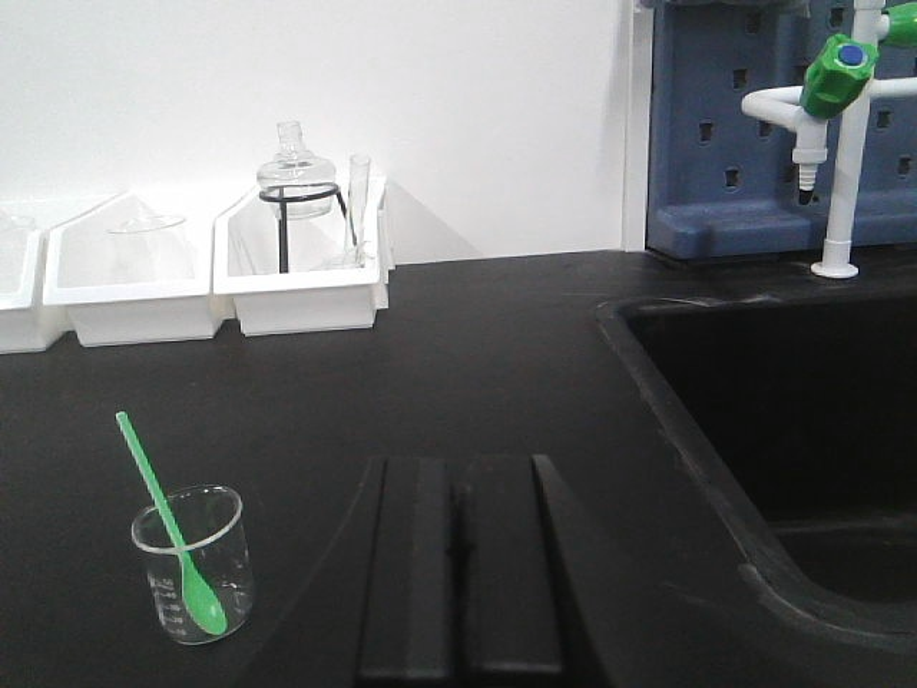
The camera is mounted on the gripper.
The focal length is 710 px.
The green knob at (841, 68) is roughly thirty-seven millimetres across.
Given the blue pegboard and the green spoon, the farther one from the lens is the blue pegboard.
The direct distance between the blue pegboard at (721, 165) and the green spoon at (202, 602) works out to seven hundred thirty millimetres.
